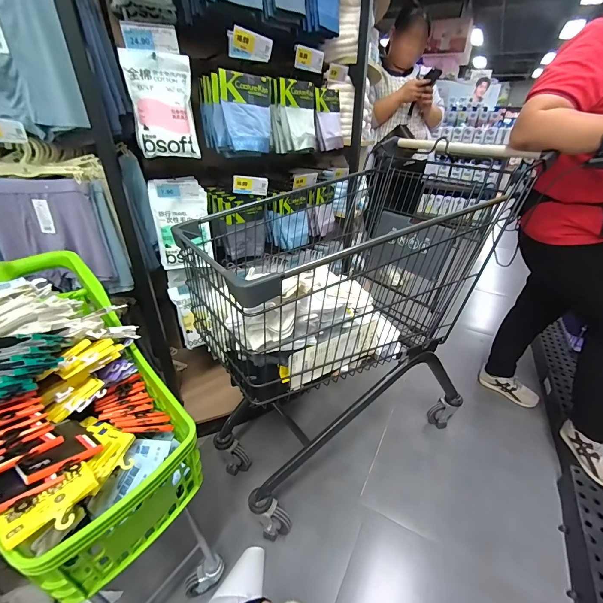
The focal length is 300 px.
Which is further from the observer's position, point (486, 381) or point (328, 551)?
point (486, 381)

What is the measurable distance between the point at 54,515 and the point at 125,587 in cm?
64.8

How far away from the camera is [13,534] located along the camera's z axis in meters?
0.352

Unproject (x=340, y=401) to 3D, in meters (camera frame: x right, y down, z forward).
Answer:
(0.159, 0.394, 1.177)

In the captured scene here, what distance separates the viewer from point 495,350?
1375 mm

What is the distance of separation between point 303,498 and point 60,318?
0.858 metres

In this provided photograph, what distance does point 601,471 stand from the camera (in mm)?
899

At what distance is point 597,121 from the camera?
2.132 feet

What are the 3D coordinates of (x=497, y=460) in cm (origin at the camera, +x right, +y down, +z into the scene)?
(78.0, 63.3, 116.0)

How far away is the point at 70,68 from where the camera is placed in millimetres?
705

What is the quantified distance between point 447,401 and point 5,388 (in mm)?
1249

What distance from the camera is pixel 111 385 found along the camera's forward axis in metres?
0.571

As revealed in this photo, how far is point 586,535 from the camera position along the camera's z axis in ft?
2.628

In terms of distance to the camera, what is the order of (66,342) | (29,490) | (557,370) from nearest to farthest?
1. (29,490)
2. (66,342)
3. (557,370)

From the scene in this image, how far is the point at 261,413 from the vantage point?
110.0 cm

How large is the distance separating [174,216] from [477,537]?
1212 mm

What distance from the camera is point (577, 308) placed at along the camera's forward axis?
1055 millimetres

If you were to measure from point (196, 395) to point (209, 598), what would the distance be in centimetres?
58.9

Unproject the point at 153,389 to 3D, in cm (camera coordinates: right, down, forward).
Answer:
(-27.5, 16.6, 58.2)

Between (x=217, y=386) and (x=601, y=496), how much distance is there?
1309 millimetres

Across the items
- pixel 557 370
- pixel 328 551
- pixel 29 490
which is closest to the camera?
pixel 29 490

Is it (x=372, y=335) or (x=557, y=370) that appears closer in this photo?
(x=372, y=335)

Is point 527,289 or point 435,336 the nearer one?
point 435,336
